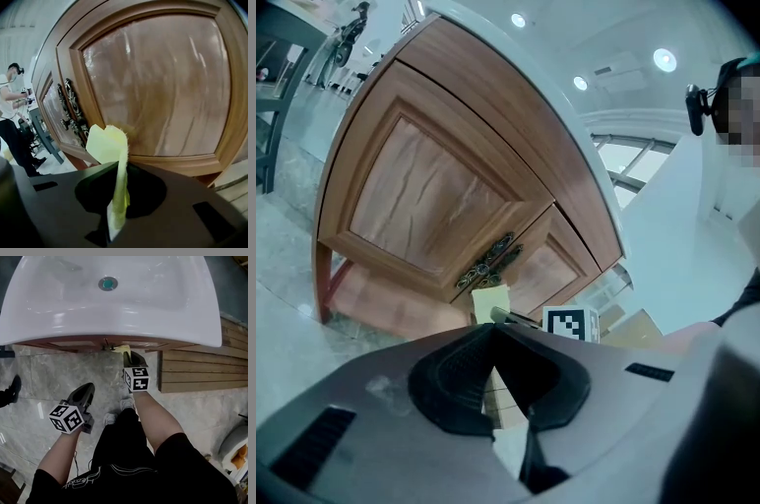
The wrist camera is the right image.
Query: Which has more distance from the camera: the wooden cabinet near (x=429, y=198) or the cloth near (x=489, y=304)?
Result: The cloth.
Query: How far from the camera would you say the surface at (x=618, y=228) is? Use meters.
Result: 0.28 m.
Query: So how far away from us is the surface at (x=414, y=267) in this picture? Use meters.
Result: 0.22 m.
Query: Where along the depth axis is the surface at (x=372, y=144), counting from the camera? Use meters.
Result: 0.11 m.
